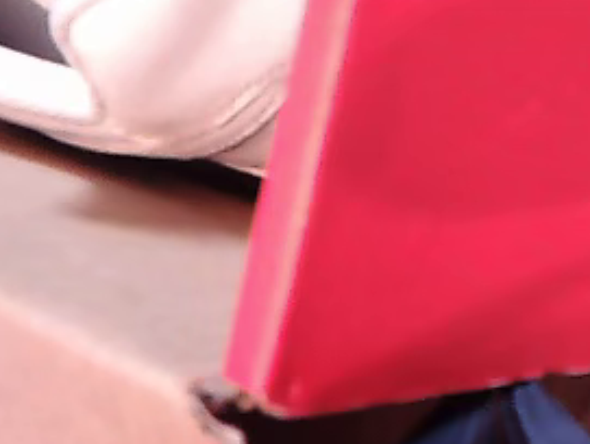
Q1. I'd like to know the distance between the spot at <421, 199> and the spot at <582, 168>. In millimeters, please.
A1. 31 mm

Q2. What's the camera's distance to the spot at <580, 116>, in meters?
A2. 0.117 m

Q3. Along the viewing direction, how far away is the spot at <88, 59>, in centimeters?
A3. 13.3 cm

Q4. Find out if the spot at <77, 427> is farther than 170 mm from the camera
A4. no

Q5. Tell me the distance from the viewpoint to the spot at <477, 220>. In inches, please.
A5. 4.3 in

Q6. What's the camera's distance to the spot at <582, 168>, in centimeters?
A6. 12.0 cm

